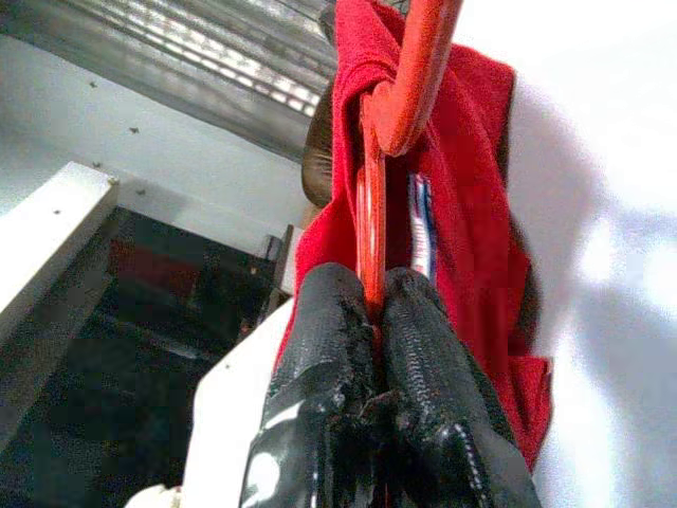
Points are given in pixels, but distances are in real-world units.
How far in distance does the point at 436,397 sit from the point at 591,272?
0.17 m

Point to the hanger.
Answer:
(372, 255)

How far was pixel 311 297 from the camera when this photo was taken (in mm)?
76

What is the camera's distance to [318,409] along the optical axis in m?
0.06

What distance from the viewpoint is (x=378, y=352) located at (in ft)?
0.24

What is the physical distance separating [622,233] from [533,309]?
0.06 m

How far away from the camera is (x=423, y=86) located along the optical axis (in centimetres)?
6.0

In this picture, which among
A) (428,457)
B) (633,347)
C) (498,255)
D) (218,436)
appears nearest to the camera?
(428,457)

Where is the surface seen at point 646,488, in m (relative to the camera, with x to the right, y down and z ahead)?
(0.102, 0.080, 0.142)

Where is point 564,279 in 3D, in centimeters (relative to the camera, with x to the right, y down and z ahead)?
(11.0, 1.5, 20.7)

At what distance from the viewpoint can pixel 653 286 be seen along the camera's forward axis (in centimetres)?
16.3

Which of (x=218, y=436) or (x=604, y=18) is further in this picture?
(x=218, y=436)

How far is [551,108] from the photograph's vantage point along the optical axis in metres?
0.27

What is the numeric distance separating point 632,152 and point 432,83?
181 mm

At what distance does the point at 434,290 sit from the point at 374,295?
1.3cm

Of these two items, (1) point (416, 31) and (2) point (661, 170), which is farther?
(2) point (661, 170)

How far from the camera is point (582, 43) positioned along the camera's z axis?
258 millimetres

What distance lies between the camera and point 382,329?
3.00 inches
